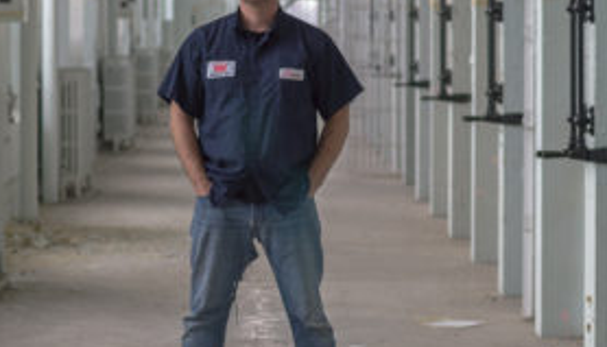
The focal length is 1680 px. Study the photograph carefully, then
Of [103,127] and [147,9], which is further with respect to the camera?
[147,9]

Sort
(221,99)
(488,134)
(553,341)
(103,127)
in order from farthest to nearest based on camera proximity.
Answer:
(103,127) > (488,134) > (553,341) > (221,99)

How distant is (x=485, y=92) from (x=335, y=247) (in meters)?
2.23

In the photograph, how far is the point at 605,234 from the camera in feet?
23.4

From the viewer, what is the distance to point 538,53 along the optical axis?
28.0 feet

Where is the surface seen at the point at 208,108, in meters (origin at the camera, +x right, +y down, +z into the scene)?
(-0.35, -0.24, 6.17)

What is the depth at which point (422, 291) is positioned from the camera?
10334mm

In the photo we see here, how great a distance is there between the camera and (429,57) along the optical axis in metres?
16.0

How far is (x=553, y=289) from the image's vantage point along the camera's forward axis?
340 inches

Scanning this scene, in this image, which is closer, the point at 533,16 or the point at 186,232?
the point at 533,16

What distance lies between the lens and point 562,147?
8453 millimetres

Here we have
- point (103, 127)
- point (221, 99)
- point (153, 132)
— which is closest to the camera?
point (221, 99)

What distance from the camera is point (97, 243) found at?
1253 cm

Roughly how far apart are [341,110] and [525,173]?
3563mm

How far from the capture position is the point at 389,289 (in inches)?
411

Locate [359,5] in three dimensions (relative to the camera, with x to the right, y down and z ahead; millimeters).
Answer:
(837, -2528, 25245)

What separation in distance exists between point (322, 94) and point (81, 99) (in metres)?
10.6

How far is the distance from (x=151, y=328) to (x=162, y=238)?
4039mm

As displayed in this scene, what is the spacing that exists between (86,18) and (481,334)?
40.0 feet

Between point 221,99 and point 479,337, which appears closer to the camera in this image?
point 221,99

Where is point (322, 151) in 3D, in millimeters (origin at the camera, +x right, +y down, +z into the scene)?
(68, -80, 6177)

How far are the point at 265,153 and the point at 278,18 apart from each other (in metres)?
0.55

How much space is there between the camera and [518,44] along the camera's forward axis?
9.97 m
